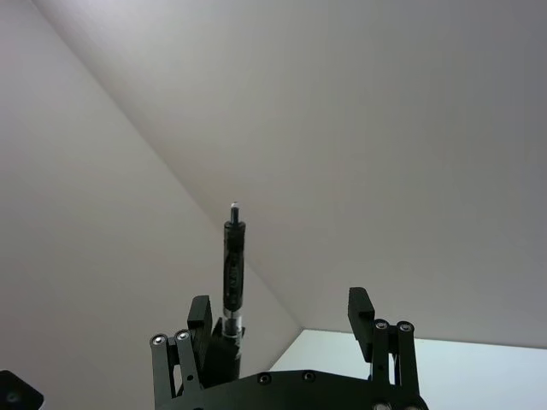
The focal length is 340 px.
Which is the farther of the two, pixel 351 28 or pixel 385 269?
pixel 385 269

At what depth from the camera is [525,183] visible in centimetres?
28.2

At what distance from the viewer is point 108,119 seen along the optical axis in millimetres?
869

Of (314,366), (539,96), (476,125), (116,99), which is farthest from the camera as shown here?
(116,99)

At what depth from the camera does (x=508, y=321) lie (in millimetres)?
385

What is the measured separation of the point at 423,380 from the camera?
45.1 centimetres

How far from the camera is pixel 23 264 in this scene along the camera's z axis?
69.1 cm

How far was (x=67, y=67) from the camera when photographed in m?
0.863

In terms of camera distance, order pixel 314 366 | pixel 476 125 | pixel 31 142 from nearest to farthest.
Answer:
pixel 476 125 < pixel 314 366 < pixel 31 142

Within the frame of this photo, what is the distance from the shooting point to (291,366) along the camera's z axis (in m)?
0.769

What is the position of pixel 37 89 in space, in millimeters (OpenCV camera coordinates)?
(-572, -284, 814)

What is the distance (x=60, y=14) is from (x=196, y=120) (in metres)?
0.505

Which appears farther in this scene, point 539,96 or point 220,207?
point 220,207

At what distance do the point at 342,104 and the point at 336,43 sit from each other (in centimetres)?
6.5

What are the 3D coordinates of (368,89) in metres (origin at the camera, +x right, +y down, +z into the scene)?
(0.096, -0.115, 0.332)

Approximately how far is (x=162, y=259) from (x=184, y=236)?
0.078 m

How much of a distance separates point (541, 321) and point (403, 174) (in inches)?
8.36

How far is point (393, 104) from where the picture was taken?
32.3cm

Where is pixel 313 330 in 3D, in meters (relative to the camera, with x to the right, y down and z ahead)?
(0.101, 0.305, 0.815)

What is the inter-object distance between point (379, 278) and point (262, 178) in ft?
0.818

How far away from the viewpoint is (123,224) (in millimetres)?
804

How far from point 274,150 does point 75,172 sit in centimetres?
55.0
